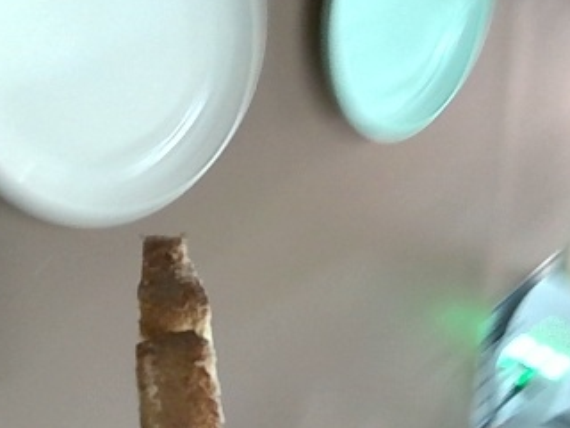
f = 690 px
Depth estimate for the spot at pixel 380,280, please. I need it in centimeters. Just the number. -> 68.9
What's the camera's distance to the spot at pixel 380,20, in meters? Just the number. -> 0.560
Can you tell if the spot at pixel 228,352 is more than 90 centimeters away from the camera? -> no
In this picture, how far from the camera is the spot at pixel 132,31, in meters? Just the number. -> 0.402
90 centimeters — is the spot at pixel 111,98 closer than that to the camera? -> yes
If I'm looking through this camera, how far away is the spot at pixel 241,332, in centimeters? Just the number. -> 56.1
